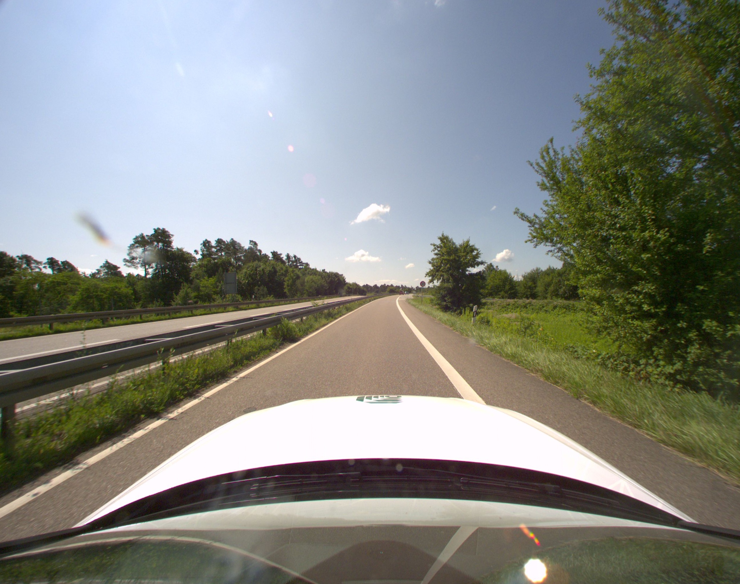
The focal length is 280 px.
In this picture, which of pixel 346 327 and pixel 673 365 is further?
pixel 346 327

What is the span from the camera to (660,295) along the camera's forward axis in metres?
4.55

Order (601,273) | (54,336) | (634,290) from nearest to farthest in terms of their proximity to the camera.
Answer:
(634,290)
(601,273)
(54,336)

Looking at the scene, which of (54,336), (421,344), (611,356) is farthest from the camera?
(54,336)

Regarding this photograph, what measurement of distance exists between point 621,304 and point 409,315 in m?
12.8

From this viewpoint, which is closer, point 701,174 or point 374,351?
point 701,174

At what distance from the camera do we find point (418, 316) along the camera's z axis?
17103 millimetres

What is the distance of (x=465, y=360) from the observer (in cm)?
600

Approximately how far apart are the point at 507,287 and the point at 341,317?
52.8m

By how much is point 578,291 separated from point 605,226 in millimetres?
1527

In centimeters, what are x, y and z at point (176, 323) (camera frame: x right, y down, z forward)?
(-998, 166, 1392)

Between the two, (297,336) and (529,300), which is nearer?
(297,336)

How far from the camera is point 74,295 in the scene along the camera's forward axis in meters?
64.7

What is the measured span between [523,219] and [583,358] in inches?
157

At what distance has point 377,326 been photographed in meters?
12.0

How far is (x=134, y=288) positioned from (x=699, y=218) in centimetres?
8213

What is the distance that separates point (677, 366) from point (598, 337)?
2175 millimetres

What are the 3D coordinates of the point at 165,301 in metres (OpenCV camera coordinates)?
(-47.53, 2.45, 62.81)

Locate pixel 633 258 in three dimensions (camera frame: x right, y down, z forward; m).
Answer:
(4.25, -0.51, 4.55)

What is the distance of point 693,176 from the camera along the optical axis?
397 cm

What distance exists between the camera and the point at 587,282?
5846mm

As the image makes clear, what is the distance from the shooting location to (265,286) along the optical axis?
202 feet

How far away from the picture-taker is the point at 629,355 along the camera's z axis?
569 cm
